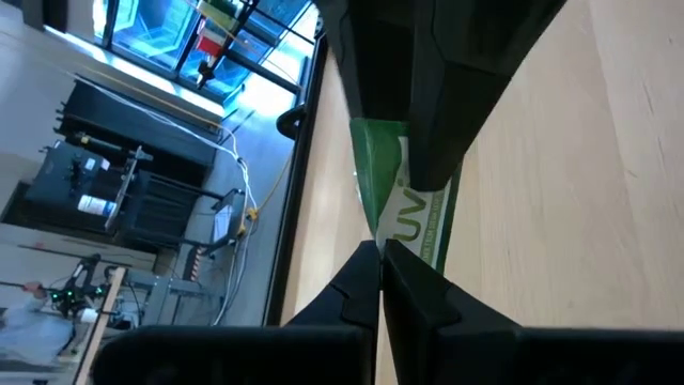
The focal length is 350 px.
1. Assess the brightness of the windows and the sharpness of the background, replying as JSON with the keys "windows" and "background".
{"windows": "bright, overexposed in places", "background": "slightly soft"}
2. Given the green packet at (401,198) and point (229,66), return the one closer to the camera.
The green packet at (401,198) is nearer the lens.
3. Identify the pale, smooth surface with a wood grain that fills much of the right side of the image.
It is a light wooden tabletop.
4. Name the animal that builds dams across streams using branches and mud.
The beaver
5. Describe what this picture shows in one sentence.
Black gripper jaws are around a small green-and-white packet over a light wooden surface, with a room containing equipment, cables and windows in the background.
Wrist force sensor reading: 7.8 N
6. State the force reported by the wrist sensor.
7.8 N
